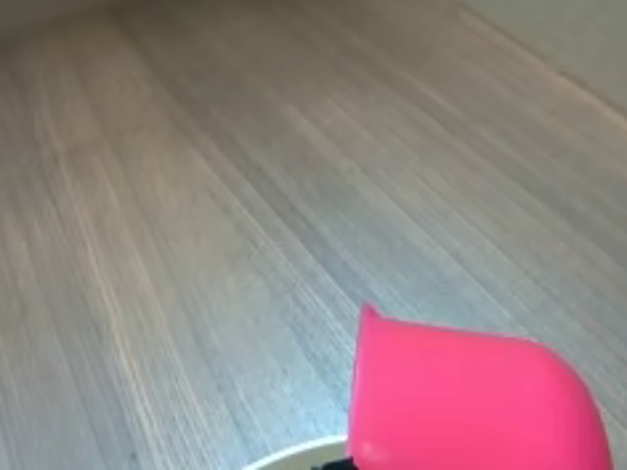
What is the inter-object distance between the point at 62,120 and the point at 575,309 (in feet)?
1.51

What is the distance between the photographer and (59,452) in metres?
0.46

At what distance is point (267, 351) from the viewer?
1.607ft

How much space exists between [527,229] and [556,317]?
7.4 centimetres

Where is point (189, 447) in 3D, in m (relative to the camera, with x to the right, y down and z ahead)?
(-0.062, 0.109, 0.450)

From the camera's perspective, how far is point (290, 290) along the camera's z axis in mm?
524

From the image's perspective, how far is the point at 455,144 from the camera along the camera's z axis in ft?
1.98

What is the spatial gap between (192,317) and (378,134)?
202 mm

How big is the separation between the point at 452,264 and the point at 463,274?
11 millimetres

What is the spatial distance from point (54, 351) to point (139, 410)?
8.0 centimetres

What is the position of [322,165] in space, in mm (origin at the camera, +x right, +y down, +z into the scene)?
(8, -49, 613)

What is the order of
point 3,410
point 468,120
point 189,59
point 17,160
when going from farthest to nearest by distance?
point 189,59 > point 17,160 > point 468,120 > point 3,410

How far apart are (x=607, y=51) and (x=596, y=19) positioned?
0.076 feet

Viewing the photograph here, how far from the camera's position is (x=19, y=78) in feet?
2.65

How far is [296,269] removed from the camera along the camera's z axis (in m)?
0.54

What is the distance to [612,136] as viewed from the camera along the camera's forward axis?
22.76 inches

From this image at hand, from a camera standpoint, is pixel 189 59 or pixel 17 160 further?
pixel 189 59

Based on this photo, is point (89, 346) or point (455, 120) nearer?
point (89, 346)

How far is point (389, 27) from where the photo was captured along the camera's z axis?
75.2cm

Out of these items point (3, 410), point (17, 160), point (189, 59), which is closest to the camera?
point (3, 410)

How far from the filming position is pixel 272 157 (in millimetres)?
634

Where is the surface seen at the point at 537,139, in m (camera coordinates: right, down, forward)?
(0.157, -0.067, 0.591)
